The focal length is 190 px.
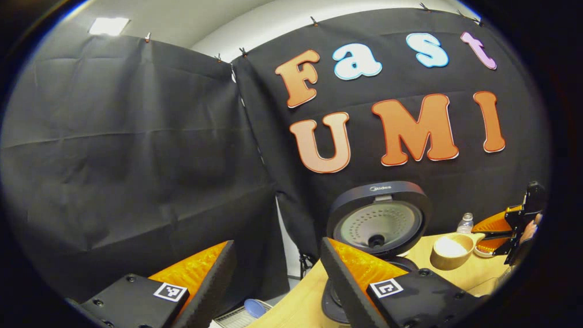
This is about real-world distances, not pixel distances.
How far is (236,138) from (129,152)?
0.616m

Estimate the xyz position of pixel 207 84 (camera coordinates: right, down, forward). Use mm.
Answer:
(-473, -524, 894)

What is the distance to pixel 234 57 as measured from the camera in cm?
117.2

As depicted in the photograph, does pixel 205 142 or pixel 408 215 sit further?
pixel 205 142

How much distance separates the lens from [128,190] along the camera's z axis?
16.00 inches

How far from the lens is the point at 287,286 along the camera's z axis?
114.5 cm

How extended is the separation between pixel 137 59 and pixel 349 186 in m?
1.232

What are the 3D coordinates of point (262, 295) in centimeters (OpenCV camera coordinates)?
(-16.2, 99.3, 91.6)

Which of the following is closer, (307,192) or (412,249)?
(412,249)

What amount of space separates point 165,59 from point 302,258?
1.611m

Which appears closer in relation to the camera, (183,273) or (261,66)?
(183,273)

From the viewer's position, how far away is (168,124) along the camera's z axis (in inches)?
24.24

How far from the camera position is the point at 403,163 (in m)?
0.708

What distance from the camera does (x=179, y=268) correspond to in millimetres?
86

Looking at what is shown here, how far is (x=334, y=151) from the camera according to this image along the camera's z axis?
0.904 meters

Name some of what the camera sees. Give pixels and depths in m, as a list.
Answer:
- raised lid (378, 225): 0.368 m

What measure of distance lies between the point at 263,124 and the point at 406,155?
0.820 m

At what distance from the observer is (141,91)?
49.9 centimetres
